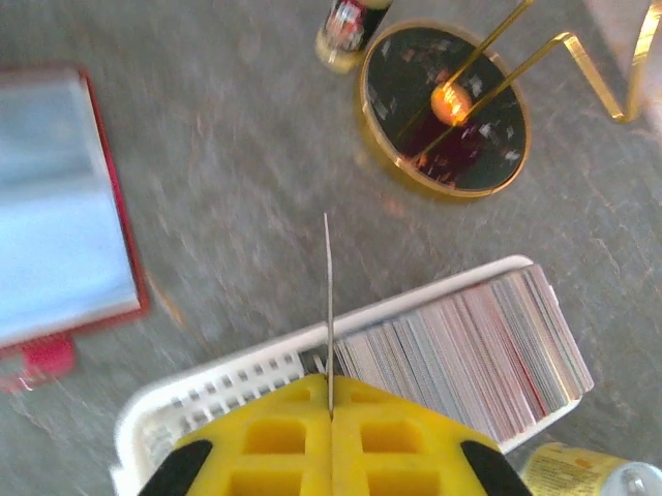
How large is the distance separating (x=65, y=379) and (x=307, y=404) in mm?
199

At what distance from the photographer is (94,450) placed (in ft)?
0.689

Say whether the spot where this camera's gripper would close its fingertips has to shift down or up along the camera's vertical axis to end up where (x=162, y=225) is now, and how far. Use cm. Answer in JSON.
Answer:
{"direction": "up", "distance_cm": 4.7}

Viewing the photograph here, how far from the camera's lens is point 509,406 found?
0.749 ft

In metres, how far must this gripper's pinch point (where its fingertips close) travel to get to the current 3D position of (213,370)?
0.155

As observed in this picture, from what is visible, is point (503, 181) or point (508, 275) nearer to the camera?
point (508, 275)

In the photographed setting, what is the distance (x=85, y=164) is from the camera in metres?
0.232

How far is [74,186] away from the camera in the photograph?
0.753 feet

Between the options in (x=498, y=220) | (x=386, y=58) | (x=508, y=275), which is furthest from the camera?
(x=498, y=220)

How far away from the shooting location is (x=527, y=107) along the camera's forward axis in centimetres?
38.0

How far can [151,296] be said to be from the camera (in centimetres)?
23.7

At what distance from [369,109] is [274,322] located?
0.547 ft

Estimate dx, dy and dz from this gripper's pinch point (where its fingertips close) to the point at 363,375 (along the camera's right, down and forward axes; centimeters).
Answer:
(1.4, 3.2, 11.3)

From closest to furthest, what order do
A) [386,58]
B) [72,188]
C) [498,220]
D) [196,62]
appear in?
[72,188] < [196,62] < [386,58] < [498,220]

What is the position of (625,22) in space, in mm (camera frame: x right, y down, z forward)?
(320, -246, 443)

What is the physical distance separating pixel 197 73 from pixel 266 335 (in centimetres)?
18.6

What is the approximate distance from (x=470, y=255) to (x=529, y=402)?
11.8 cm

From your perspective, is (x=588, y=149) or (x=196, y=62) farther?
(x=588, y=149)

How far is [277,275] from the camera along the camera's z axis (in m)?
0.264

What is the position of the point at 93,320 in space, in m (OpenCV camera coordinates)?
(-0.133, 0.042, 0.220)

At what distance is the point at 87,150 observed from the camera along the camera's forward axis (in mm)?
234

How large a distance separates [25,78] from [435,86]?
28.0 cm

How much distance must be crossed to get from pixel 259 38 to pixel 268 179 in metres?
0.114

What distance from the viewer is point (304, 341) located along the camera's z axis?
0.748 feet

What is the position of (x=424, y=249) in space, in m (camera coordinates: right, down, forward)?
(0.067, 0.004, 0.304)

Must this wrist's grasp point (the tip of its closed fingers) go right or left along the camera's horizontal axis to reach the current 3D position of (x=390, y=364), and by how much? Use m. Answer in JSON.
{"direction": "right", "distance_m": 0.029}
